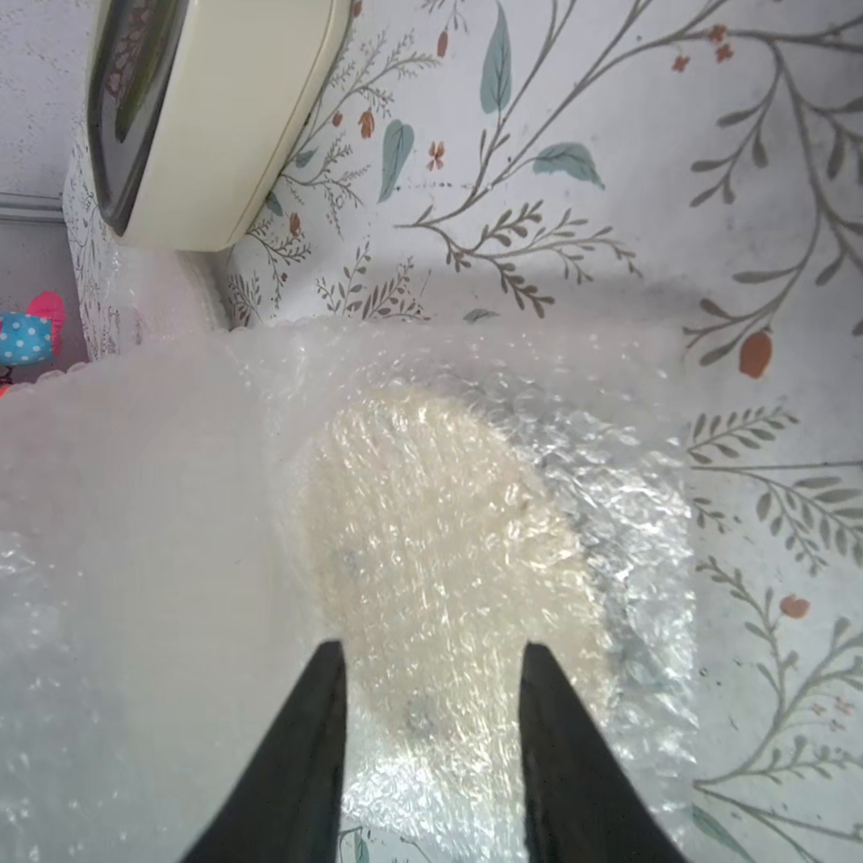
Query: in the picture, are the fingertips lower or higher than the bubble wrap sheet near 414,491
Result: Lower
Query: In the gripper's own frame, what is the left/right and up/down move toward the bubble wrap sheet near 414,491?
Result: Left by 0.8 centimeters, down by 4.2 centimeters
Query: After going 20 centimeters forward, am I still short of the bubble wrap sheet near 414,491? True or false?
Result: False
